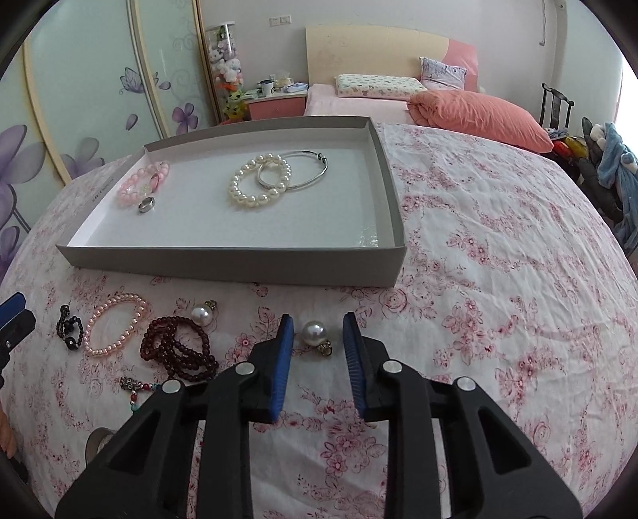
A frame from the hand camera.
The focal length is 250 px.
Q1. Note to self: check how much farther the spot at pixel x=358, y=67 is from the camera than the spot at pixel x=136, y=396. (Unit: mm)
A1. Just about 1431 mm.

Q2. Depth estimate for the spot at pixel x=151, y=310, please. (Unit: mm)
A2. About 140 mm from the camera.

Q3. Say the depth of the spot at pixel x=252, y=416. (Unit: mm)
A3. Roughly 62 mm.

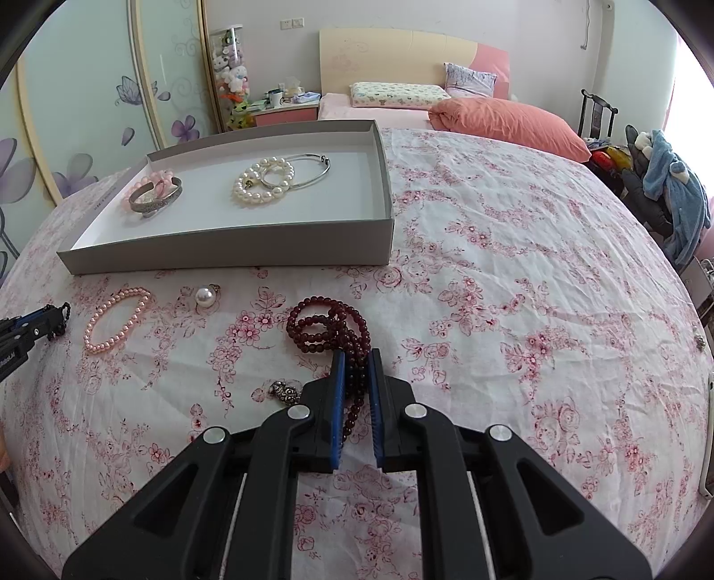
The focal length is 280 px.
Q4. Note to self: check how much farther the spot at pixel x=420, y=116 is from the camera than the spot at pixel x=327, y=298. (Unit: mm)
A4. Just about 1162 mm.

Q5. Depth estimate for the spot at pixel x=431, y=279, please. (Unit: mm)
A5. About 164 mm from the camera.

Q6. Say the depth of the spot at pixel x=142, y=435. (Unit: mm)
A6. Roughly 97 mm.

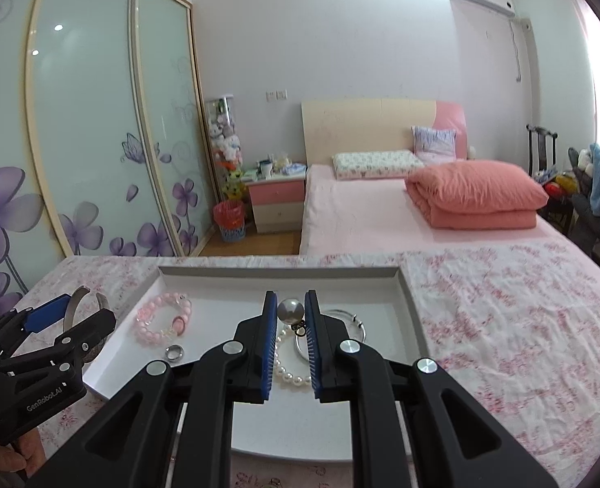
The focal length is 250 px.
Q7. Note to self: check how much farther the spot at pixel x=268, y=128 is from the camera than the spot at pixel x=354, y=345. (Unit: mm)
A7. Just about 1931 mm.

Q8. Depth estimate for the spot at pixel x=343, y=246, please. (Unit: mm)
A8. About 990 mm from the camera.

Q9. Say the depth of the spot at pixel x=170, y=85. (Unit: mm)
A9. Roughly 1420 mm.

